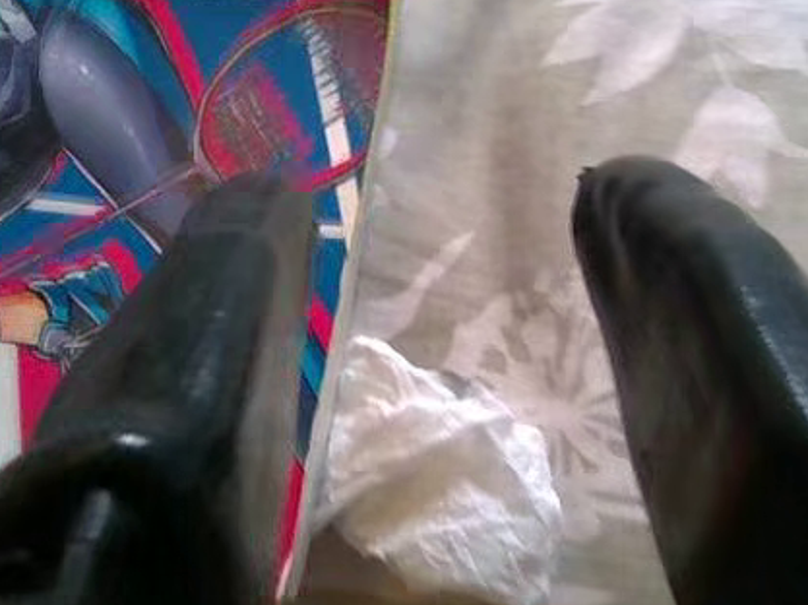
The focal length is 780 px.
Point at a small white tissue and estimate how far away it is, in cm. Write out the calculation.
Position in the image: (438, 485)
Edges: (327, 452), (556, 495)
Span in pixels = √((556 - 327)² + (495 - 452)²) = 233 px
Real span ≈ 4.5 cm
Depth = focal length · real span / span in pixels = 780 · 4.5 / 233 = 15.1 cm
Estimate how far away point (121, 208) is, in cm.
16.4
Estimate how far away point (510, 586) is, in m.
0.145
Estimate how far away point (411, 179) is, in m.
0.182
